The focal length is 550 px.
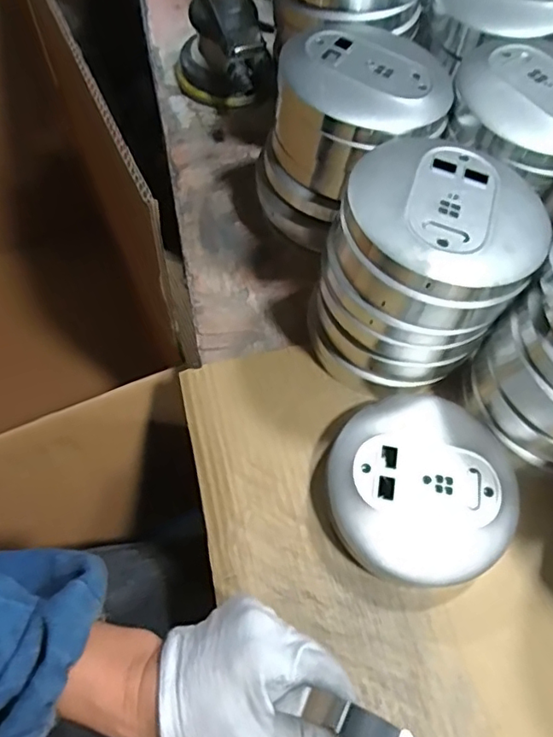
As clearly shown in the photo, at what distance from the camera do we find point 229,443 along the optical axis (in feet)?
1.43

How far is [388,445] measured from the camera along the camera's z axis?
0.40m

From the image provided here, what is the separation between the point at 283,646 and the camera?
287 millimetres

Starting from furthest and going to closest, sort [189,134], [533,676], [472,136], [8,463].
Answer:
1. [189,134]
2. [8,463]
3. [472,136]
4. [533,676]

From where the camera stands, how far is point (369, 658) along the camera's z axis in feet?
1.22

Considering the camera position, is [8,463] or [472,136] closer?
[472,136]

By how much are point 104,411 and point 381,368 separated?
0.907ft

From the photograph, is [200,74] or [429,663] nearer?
[429,663]

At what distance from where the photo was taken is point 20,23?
635 mm

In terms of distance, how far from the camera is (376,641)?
0.38 metres

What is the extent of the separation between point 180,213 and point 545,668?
47.9cm

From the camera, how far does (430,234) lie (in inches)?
13.20

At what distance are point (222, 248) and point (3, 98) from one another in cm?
44.5

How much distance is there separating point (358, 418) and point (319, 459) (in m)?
0.05

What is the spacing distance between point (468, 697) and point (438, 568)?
0.281ft

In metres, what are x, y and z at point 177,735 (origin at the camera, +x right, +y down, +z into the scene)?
(-0.049, 0.181, 0.274)

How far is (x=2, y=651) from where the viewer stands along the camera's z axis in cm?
28.1

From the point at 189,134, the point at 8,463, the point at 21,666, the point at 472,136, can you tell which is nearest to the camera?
the point at 21,666

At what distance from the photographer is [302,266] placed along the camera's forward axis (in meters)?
0.50

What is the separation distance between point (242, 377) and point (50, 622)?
0.23 metres

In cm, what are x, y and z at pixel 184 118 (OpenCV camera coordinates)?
(-10.0, -27.2, 58.7)

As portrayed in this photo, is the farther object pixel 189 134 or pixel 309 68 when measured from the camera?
pixel 189 134

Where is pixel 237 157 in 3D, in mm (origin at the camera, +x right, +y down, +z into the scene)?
(-41, -221, 567)
